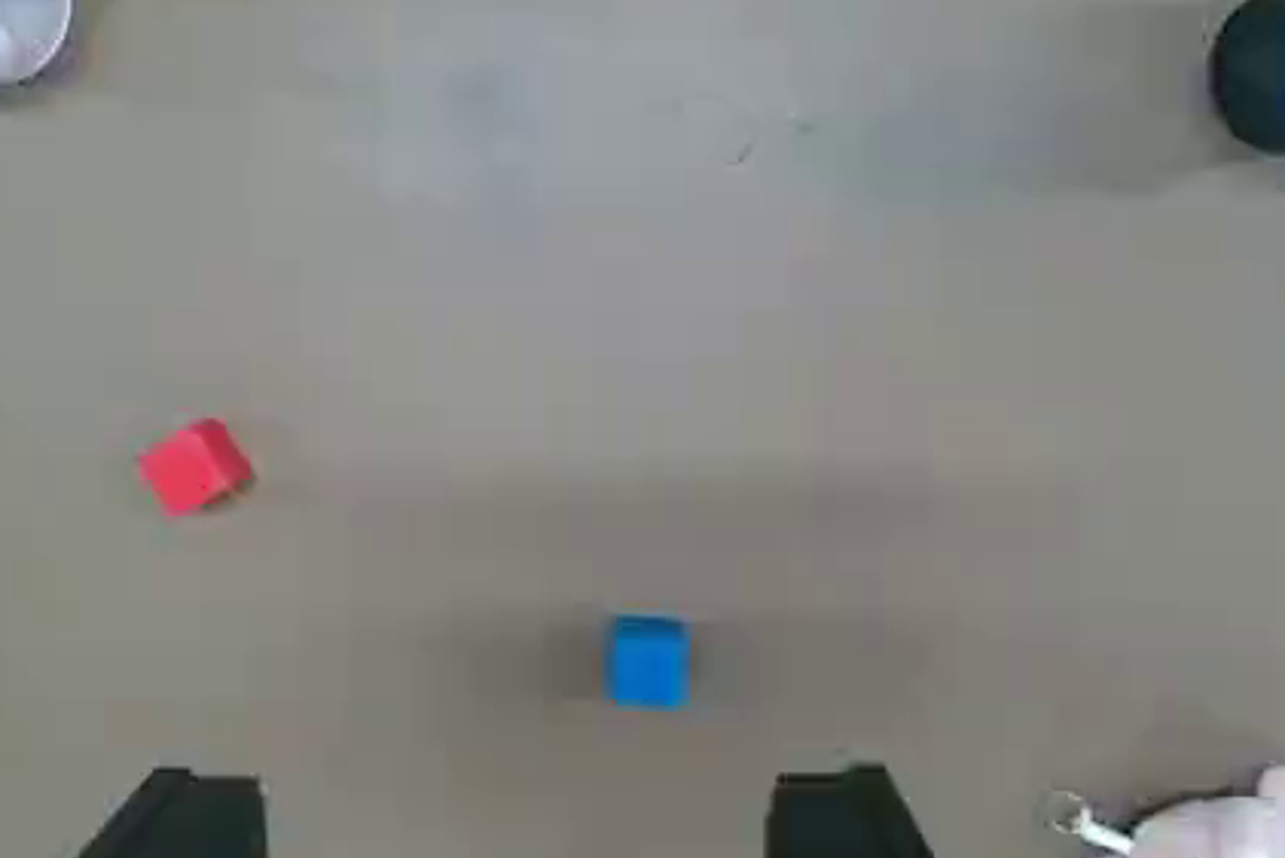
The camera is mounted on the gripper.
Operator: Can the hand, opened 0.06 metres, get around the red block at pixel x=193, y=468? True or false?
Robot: True.
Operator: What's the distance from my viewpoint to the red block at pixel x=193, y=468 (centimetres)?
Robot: Approximately 57.1 centimetres.
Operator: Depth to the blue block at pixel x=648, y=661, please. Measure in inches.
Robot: Approximately 22.8 inches.
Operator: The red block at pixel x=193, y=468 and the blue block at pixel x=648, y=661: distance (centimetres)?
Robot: Approximately 24.0 centimetres.
